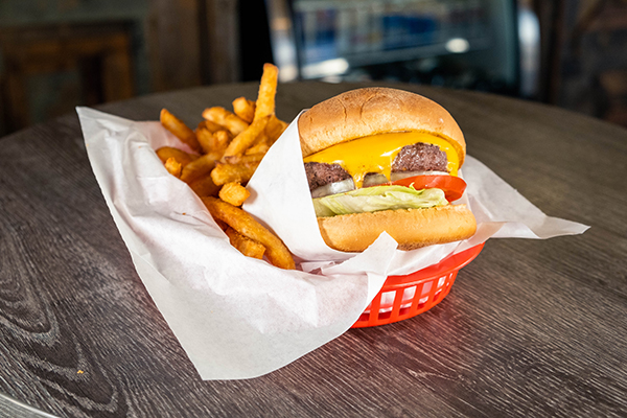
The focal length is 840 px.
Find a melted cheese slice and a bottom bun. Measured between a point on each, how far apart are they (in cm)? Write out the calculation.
Melted cheese slice: at (378, 153), depth ≈ 54.4 cm
Bottom bun: at (399, 228), depth ≈ 53.4 cm
Gap across the image ≈ 5.0 cm
Depth gap = 54.4 - 53.4 = 1.0 cm
Straight-line distance = √(gap across the image² + depth gap²) = √(5.0² + 1.0²) = 5.1 cm
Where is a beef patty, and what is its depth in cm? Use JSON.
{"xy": [399, 164], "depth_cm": 55.0}
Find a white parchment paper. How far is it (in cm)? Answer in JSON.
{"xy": [245, 287], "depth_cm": 51.5}
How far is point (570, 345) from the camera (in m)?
0.509
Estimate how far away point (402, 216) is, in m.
0.536
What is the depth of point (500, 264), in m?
0.594
